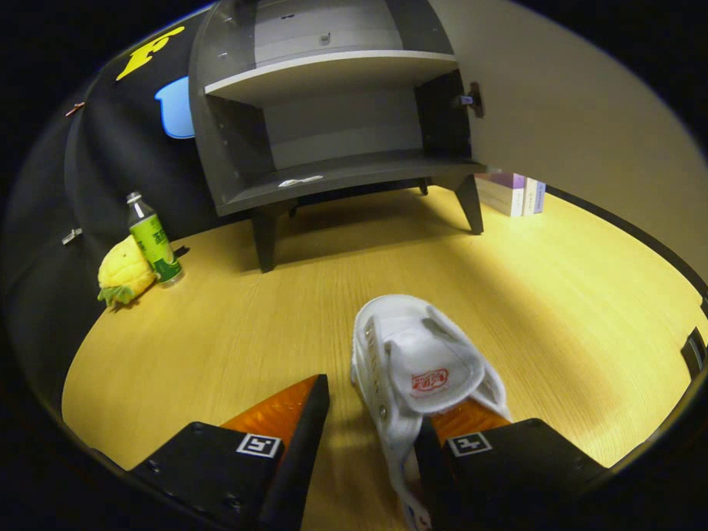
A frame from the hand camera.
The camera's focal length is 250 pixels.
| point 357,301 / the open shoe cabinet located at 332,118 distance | 46 cm |
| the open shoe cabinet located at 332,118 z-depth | 46 cm |
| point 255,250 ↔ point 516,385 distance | 44 cm |
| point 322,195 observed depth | 62 cm |
